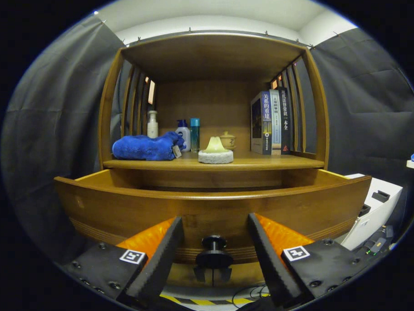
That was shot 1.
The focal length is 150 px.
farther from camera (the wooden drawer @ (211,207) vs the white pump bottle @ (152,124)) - The white pump bottle.
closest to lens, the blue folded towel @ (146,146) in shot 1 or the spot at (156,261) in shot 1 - The spot at (156,261) in shot 1.
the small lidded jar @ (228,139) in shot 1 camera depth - 56.1 centimeters.
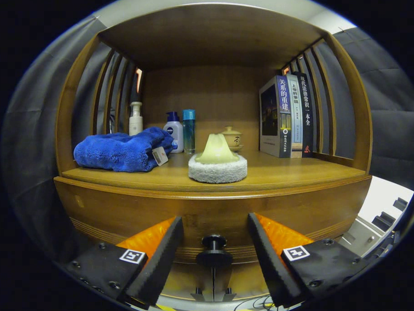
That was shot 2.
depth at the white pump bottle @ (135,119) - 41.8 centimeters.
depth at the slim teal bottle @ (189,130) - 43.4 centimeters.
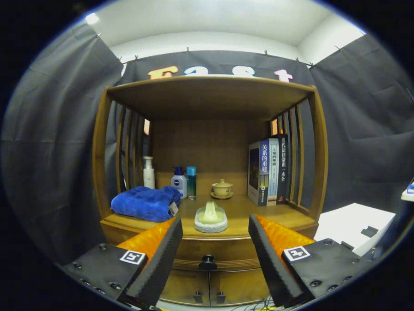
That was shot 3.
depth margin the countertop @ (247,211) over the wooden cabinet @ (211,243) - 14.6 centimeters.
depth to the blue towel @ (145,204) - 33.7 centimeters.
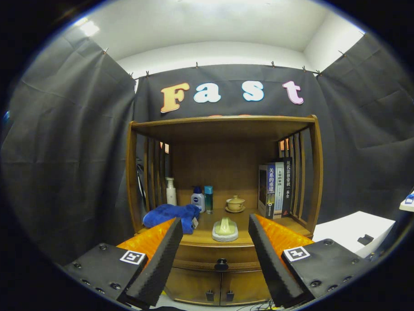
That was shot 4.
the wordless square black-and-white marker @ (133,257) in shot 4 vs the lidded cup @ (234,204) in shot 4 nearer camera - The wordless square black-and-white marker.
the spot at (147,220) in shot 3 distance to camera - 32.3 centimeters.
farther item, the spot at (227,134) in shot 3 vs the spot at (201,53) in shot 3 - The spot at (201,53) in shot 3.
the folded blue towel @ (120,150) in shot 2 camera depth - 20.0 centimeters.
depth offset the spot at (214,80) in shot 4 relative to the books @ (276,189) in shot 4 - 73.2 centimeters.
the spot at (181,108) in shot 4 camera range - 122.5 centimeters.
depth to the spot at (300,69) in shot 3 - 109.1 centimeters.
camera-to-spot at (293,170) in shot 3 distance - 41.7 centimeters.
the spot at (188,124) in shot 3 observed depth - 65.8 centimeters.
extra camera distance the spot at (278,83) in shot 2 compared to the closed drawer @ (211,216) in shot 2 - 16.0 centimeters.
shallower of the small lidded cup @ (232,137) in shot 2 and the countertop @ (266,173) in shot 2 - The countertop.
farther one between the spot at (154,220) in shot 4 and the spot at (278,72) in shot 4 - The spot at (278,72) in shot 4.
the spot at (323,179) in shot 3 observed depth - 26.6 centimeters.
